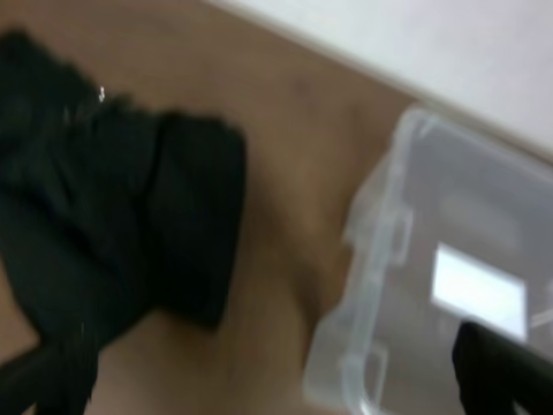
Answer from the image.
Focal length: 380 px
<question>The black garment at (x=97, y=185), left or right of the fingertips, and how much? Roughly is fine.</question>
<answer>left by 13 cm</answer>
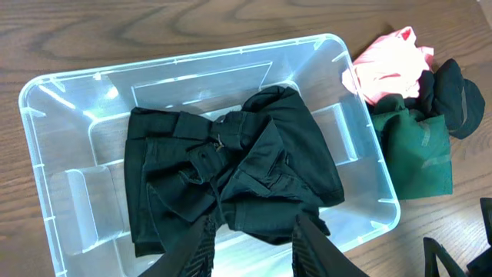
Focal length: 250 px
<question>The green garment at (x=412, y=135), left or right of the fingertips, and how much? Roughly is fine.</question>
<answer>right by 27 cm</answer>
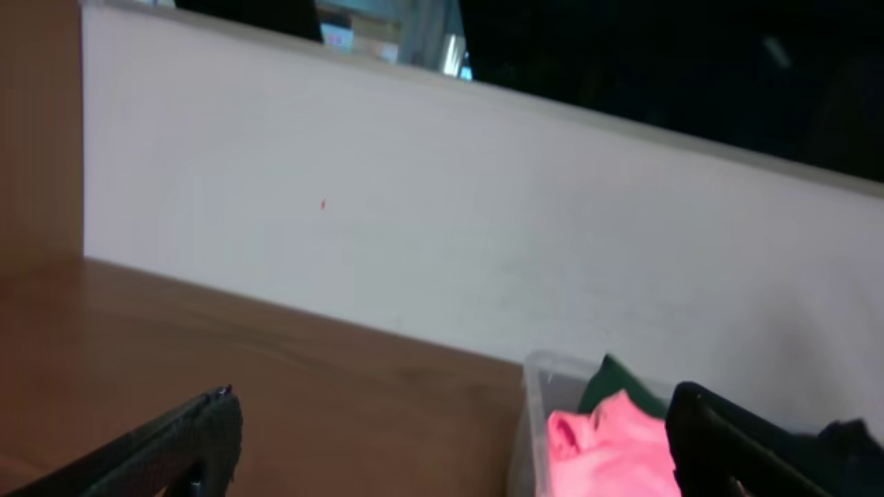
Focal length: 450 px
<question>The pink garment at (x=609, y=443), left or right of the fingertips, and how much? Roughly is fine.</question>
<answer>right by 11 cm</answer>
